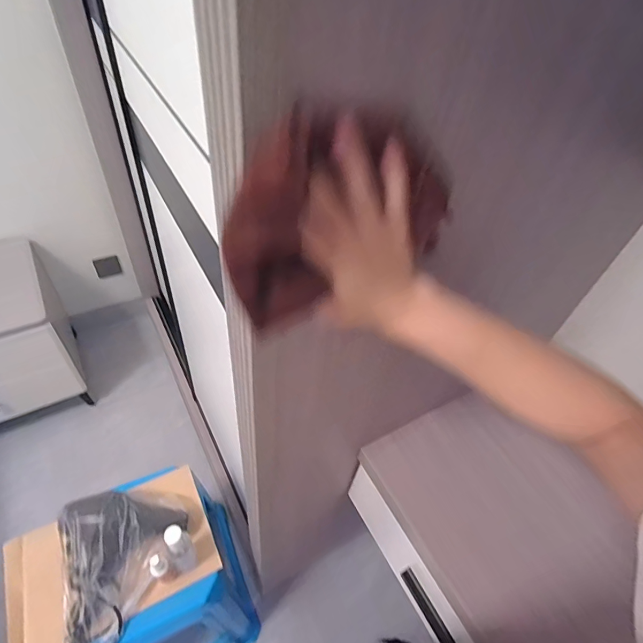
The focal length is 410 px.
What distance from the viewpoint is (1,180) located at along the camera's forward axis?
1.287 metres

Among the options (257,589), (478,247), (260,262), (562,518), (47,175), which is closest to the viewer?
(260,262)

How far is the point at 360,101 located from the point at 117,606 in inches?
34.76

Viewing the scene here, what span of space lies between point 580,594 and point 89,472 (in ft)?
4.875

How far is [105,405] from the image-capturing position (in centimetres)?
152.1

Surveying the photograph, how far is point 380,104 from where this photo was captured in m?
0.215

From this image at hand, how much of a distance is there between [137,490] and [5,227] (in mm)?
1074

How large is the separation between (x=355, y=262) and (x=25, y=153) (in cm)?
149.3

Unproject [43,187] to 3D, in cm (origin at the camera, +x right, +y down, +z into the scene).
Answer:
(-93.5, -45.0, 136.8)

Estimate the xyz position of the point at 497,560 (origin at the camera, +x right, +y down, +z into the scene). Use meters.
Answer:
(0.245, 0.332, 0.567)

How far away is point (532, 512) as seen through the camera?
62.8cm

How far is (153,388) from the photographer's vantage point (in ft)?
5.115

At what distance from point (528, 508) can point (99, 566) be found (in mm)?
732

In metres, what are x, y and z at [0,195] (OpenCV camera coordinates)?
(-1.023, -0.401, 1.297)

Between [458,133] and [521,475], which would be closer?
[458,133]

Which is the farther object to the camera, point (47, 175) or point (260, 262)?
point (47, 175)

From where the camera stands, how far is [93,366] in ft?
4.991

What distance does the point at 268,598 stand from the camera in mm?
1152

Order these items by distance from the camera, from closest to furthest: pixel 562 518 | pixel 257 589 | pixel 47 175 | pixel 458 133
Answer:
pixel 458 133 → pixel 562 518 → pixel 257 589 → pixel 47 175

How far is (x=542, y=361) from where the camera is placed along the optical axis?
0.322 meters

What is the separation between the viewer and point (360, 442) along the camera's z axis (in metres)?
0.682

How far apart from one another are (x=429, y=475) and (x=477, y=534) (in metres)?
0.101

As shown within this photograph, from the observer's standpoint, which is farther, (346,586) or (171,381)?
(171,381)
